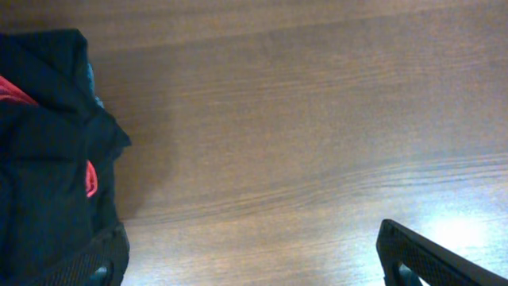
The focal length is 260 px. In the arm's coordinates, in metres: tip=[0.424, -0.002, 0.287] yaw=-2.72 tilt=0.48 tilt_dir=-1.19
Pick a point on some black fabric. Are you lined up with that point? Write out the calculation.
Black fabric: pixel (60, 133)
Spot straight below the gripper: (249, 170)
Gap right in the picture ≈ -0.193 m
Gap up in the picture ≈ 0.046 m
Picture right, in the arm's axes = (cos(yaw), sin(yaw)) = (cos(-2.72), sin(-2.72)) = (-0.912, -0.409)
Picture up, in the arm's axes = (-sin(yaw), cos(yaw)) = (0.409, -0.912)
Move = gap right · picture right + gap up · picture up = -0.193 · (-0.912, -0.409) + 0.046 · (0.409, -0.912) = (0.195, 0.037) m
Target = tip + move = (0.424, -0.002) + (0.195, 0.037) = (0.619, 0.035) m
Distance to move = √(0.195² + 0.037²) = 0.198 m
Lined up (within 0.02 m)? 0.198 ≥ 0.02, so no
